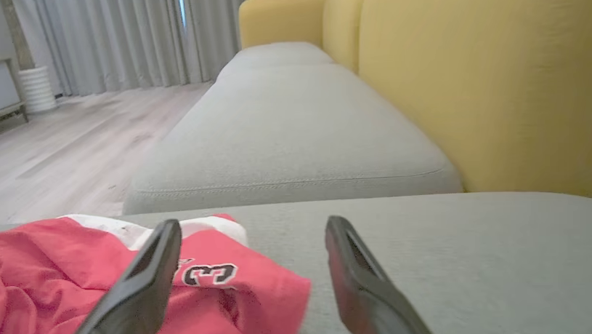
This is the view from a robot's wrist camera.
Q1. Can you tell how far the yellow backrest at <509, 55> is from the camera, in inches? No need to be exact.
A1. 20

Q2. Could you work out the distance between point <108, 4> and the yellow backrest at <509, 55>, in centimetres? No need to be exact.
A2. 365

